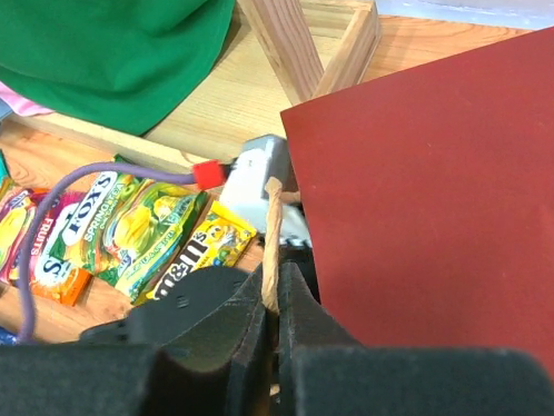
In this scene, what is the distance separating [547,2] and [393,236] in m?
0.363

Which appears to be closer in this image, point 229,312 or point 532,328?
point 229,312

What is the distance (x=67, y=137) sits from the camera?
1.926 feet

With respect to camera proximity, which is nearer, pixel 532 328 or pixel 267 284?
pixel 267 284

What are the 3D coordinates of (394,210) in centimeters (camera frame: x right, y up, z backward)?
(5.6, -0.1, -20.6)

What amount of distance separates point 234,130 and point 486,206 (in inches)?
13.76

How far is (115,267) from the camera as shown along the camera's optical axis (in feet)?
1.516

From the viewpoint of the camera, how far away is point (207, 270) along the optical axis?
210mm

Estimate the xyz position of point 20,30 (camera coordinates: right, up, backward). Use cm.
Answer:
(-26.2, 18.1, -45.4)

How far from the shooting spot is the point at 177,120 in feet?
1.772

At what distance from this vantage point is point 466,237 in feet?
0.632

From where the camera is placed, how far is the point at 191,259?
0.427 meters

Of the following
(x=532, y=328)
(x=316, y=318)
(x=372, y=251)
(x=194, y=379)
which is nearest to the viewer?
(x=194, y=379)

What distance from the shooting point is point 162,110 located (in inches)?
21.54

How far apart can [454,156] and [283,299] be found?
149mm

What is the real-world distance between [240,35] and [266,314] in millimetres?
526

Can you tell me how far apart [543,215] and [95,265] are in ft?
1.400

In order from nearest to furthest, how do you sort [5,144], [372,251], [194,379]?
[194,379] → [372,251] → [5,144]

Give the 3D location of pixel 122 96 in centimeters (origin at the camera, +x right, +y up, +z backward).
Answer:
(-19.0, 13.8, -54.4)

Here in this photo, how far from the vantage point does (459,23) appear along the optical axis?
0.458m

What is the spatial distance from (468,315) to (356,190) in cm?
7.7

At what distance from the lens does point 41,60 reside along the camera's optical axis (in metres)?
0.480

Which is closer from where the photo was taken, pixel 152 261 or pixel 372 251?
pixel 372 251
